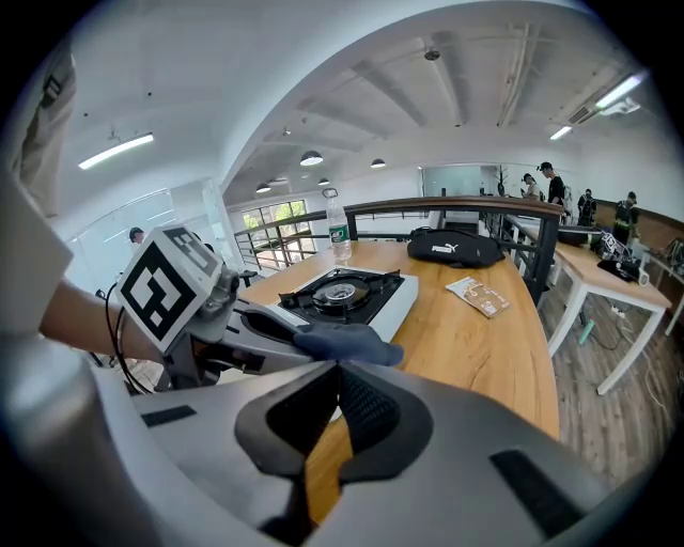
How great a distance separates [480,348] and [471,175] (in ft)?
20.321

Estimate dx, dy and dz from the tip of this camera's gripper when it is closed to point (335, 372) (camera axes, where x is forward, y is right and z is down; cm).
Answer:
(-1.0, 0.2, 0.7)

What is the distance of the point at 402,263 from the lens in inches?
24.75

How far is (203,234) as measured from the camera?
9.699ft

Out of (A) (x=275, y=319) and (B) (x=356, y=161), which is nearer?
(A) (x=275, y=319)

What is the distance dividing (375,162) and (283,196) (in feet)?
11.528

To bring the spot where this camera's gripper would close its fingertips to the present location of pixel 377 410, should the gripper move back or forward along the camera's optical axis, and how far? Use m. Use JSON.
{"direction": "back", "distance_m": 0.039}

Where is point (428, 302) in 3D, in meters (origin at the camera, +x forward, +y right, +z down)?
(0.383, 0.220, 0.058)

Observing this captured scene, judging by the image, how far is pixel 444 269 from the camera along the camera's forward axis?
1.704 feet

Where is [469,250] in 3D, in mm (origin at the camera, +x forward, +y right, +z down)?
(480, 451, -105)

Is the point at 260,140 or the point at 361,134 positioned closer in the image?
the point at 260,140

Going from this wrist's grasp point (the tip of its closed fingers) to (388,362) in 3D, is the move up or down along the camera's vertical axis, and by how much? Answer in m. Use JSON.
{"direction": "down", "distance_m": 0.052}

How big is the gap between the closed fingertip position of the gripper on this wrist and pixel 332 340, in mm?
63

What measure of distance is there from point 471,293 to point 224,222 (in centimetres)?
412.8

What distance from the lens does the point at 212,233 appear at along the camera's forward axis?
314.6cm

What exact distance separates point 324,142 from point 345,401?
5.692 metres

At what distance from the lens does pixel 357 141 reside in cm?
429.5

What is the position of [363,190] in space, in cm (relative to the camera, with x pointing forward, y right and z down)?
(575.5, 84.3, -346.7)

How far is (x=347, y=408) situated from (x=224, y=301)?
135 mm

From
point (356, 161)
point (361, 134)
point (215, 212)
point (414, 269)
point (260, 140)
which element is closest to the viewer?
point (414, 269)

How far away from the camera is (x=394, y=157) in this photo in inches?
176.98

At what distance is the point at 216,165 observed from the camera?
240.5 cm

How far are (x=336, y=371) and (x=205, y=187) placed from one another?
14.272 feet

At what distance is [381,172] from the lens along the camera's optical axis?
16.821 ft

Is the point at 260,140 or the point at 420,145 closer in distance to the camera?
the point at 260,140

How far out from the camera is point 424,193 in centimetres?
489.1

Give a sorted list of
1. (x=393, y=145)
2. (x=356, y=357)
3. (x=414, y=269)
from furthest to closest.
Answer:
(x=393, y=145)
(x=414, y=269)
(x=356, y=357)
